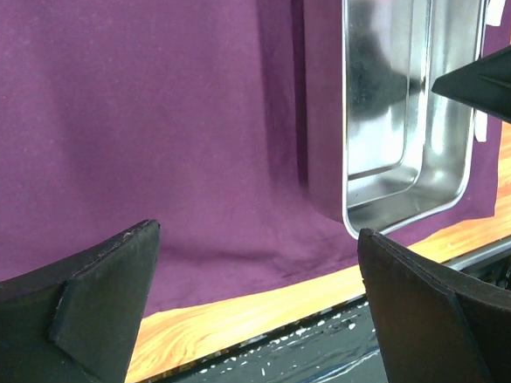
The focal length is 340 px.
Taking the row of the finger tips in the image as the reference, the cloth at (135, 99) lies above it.
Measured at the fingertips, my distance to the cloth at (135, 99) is 13.2 cm.
